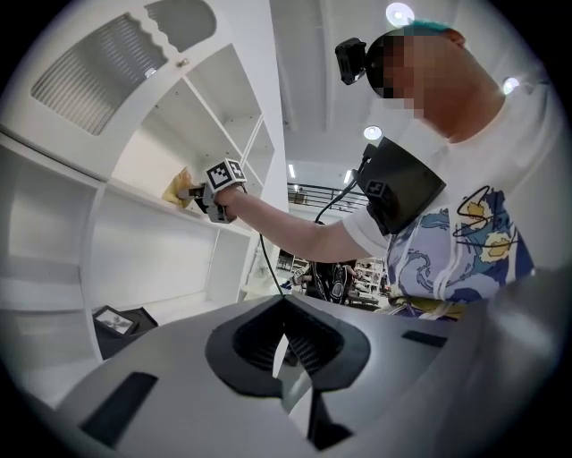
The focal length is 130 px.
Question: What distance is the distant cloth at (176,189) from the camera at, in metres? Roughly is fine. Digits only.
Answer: 0.32

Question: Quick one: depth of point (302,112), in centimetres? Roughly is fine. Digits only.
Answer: 355

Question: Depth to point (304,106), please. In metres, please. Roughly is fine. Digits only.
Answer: 3.35

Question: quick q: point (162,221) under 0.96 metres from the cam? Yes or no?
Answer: yes

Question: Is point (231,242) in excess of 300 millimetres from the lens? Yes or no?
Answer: yes

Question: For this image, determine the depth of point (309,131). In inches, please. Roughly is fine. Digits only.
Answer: 159

